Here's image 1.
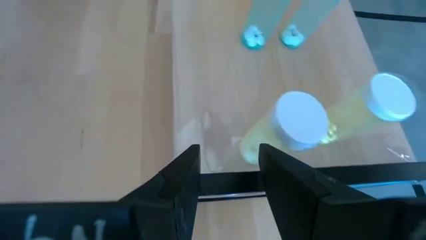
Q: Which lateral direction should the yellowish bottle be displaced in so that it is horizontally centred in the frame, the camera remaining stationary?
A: Left
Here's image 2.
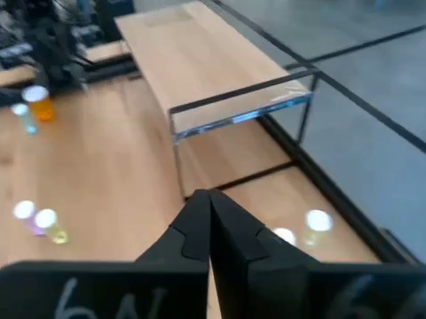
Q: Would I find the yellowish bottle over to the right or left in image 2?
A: Left
